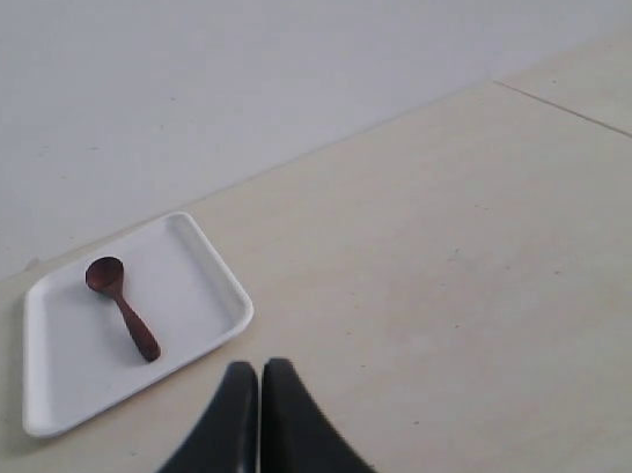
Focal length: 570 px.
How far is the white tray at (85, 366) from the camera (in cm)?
49.4
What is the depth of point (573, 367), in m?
0.33
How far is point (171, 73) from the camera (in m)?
0.62
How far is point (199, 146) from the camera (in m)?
0.67
